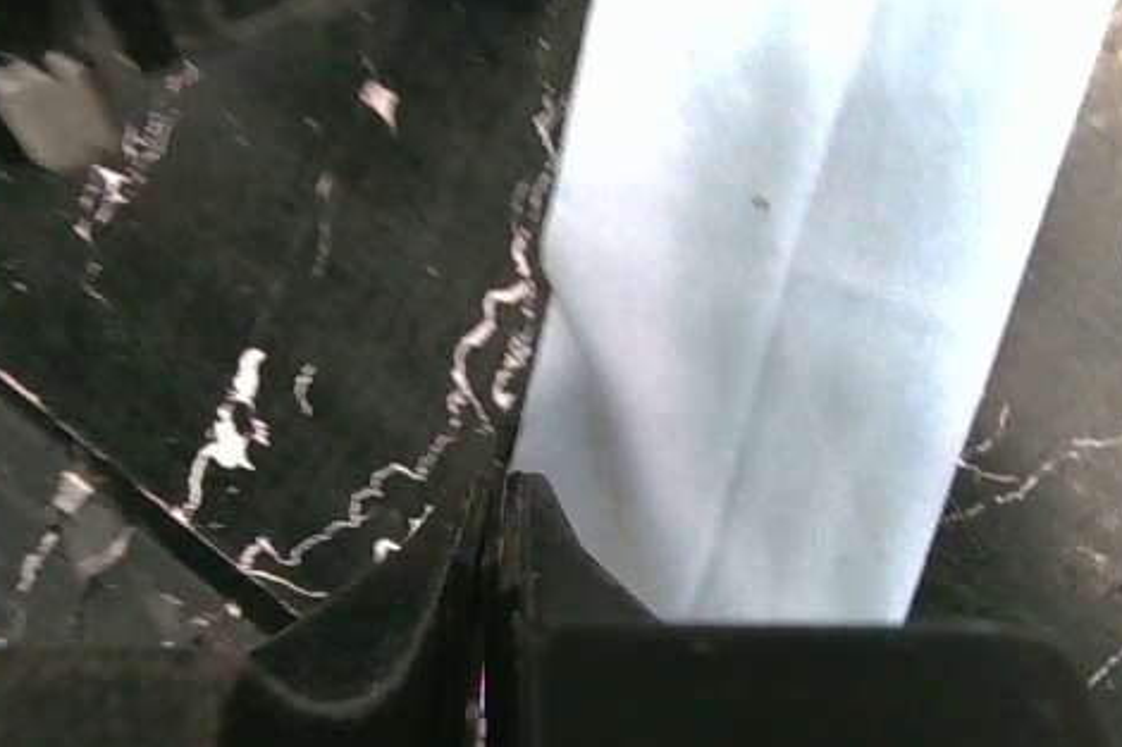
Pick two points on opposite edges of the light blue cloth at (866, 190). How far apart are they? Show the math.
Real size ≈ 6.7 cm
Opposite edges: (575, 91), (1029, 246)
Size in the image = sqrt((1029 - 575)^2 + (246 - 91)^2) = 480 px
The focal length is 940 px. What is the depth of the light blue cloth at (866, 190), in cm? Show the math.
Distance = focal length * real size / size in the image = 940 * 6.7 / 480 = 13.1 cm
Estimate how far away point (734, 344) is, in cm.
14.1
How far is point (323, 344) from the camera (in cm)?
16.9
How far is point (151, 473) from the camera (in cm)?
19.2
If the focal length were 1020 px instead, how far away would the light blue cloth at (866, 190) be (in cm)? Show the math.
Distance = focal length * real size / size in the image = 1020 * 6.7 / 480 = 14.2 cm
